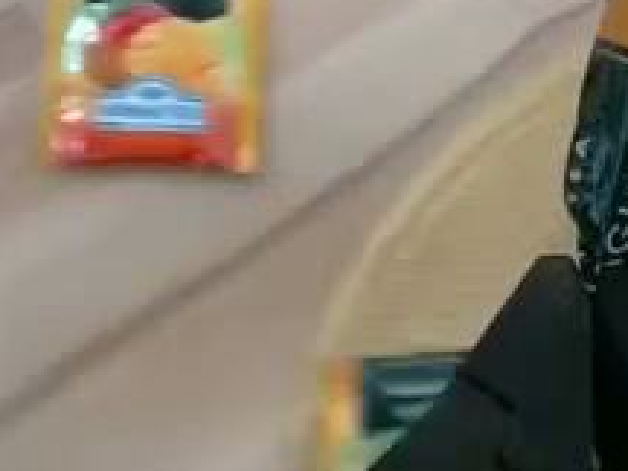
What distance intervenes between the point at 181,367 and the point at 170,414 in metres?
0.014

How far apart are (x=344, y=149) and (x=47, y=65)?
0.306 ft

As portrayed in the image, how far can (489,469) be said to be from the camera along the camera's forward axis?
0.204 feet

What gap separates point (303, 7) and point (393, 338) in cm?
11.2

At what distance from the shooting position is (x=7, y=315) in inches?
12.00

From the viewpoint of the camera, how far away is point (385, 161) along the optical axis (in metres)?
0.311

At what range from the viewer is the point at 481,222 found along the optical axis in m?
0.310

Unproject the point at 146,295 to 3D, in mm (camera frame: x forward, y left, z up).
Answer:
(307, 49, -17)

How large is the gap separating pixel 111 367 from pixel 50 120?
0.077 metres

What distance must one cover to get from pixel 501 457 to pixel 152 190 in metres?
0.253

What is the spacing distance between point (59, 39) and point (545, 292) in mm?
244

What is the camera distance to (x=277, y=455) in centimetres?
30.6

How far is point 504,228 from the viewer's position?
31.0 cm

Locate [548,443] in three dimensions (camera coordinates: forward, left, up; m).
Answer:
(0.065, -0.016, -0.014)

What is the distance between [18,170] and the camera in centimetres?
30.6

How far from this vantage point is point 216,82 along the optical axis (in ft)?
1.005

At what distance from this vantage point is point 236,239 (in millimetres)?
308

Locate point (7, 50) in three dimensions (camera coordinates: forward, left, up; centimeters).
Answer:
(30.7, 9.1, 5.7)
